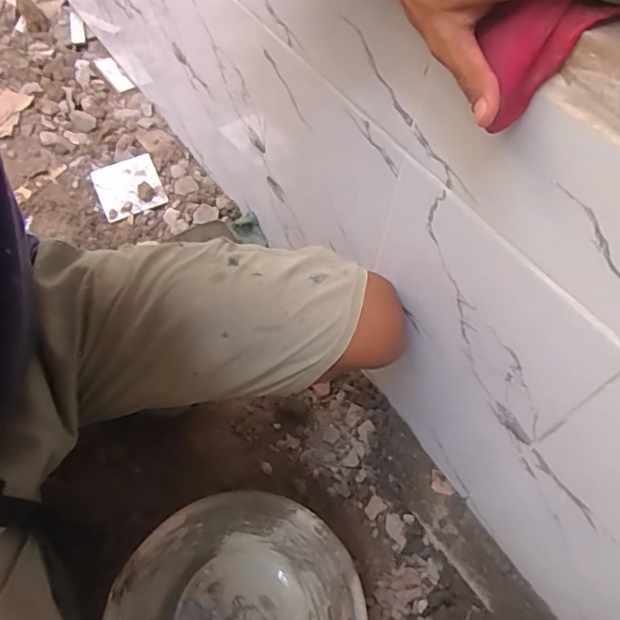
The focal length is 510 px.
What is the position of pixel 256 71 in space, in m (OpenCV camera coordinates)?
(-0.068, -0.303, 0.645)

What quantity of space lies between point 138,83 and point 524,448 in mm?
1166

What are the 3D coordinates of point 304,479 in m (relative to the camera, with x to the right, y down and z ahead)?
(-0.008, 0.241, 0.724)

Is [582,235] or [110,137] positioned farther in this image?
[110,137]

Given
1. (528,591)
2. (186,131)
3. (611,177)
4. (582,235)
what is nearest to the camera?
(611,177)

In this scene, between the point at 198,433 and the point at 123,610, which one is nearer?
the point at 123,610

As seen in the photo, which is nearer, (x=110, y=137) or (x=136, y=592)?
(x=136, y=592)

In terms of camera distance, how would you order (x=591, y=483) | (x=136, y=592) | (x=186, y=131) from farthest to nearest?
1. (x=186, y=131)
2. (x=136, y=592)
3. (x=591, y=483)

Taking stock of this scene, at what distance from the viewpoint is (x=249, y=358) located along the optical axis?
0.500 meters

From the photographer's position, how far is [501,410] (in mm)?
516

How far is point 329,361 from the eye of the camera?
0.510 m

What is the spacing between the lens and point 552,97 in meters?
0.322

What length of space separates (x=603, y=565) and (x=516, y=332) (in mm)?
251

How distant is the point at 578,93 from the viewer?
30.9 centimetres

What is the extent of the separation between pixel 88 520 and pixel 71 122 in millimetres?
863

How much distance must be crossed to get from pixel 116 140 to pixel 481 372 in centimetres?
92.8

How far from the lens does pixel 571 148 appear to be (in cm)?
32.8

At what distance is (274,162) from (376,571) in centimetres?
56.0

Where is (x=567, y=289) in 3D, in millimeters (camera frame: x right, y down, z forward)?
(192, -15, 379)

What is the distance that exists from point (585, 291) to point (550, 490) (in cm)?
24.4

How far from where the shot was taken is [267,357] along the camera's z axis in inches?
19.65

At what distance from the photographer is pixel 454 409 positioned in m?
0.599

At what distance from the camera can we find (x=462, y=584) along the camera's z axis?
2.098ft
